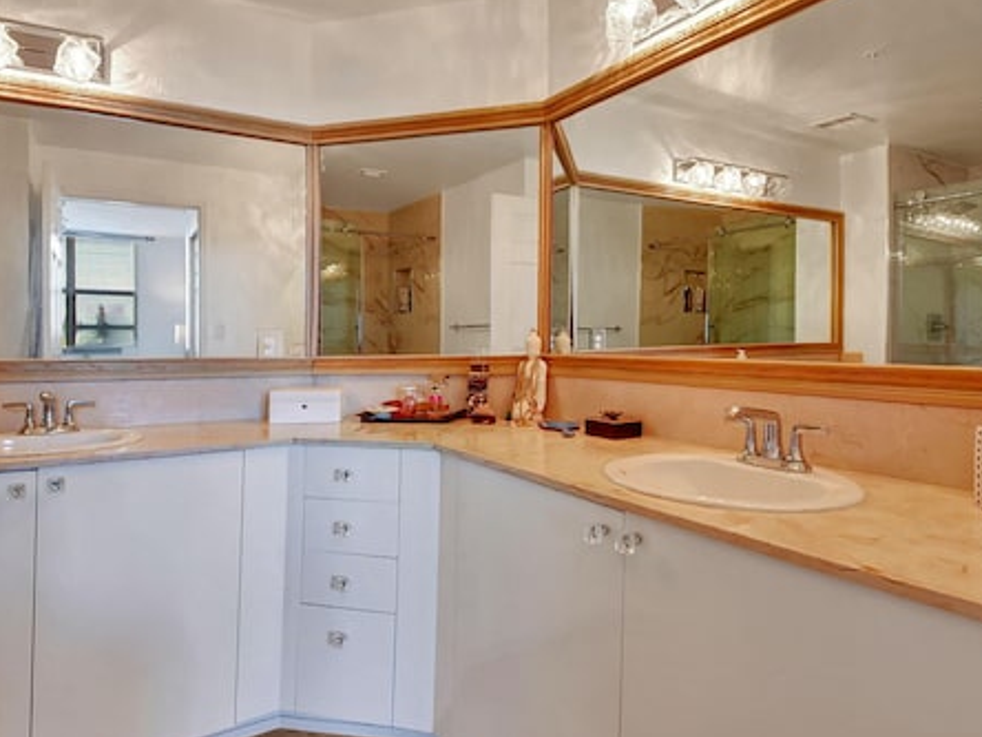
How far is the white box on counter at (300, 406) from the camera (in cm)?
204.9
